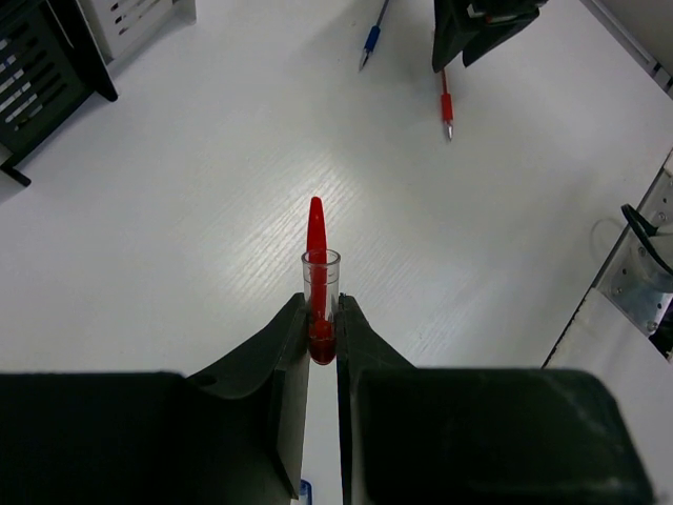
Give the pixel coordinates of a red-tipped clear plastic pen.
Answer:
(317,244)

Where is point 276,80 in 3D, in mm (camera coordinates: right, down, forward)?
(-63, -170, 404)

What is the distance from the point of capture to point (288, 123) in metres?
0.400

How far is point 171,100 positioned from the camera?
0.374 metres

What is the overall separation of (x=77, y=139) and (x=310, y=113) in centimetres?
20.8

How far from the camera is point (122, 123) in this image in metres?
0.359

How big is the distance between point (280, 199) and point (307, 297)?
272 mm

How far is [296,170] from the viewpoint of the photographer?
394 mm

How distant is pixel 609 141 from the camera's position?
20.13 inches

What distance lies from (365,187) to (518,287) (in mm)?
197

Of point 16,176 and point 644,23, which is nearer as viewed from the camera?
point 16,176

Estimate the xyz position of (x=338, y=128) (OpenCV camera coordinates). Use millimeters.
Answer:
(-2, -124, 413)

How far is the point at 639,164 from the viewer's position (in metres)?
0.518

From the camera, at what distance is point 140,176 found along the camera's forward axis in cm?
35.5

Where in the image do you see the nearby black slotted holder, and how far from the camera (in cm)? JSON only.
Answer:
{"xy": [47, 84], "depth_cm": 29.6}

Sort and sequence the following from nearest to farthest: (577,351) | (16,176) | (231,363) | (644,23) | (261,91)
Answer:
(231,363), (16,176), (261,91), (577,351), (644,23)

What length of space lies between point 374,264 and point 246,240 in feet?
0.404

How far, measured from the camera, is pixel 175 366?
337 mm

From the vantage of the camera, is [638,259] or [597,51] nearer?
[638,259]

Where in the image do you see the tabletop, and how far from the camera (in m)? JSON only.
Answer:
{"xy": [189, 210], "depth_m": 0.362}
